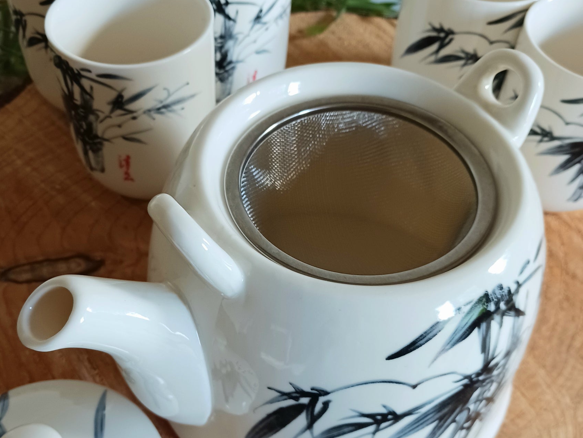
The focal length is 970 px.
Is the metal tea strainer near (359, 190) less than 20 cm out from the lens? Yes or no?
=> no
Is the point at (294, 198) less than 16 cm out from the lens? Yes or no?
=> no
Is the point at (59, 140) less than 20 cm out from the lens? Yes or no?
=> no
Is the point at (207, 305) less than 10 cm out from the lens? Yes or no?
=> no
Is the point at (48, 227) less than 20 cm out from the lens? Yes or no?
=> no
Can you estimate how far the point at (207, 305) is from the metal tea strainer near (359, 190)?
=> around 0.065 m
